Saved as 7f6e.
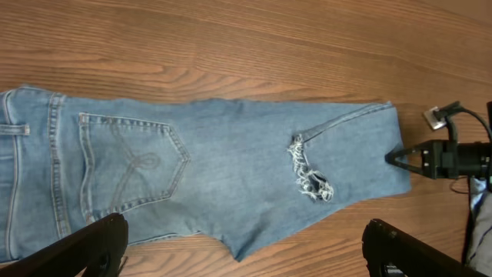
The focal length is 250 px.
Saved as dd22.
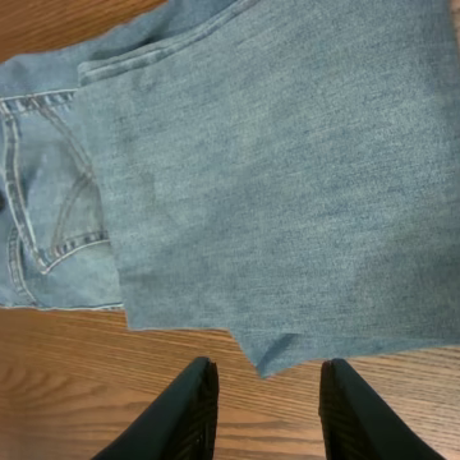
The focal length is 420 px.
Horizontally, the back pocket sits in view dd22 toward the left.
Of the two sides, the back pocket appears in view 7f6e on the left.
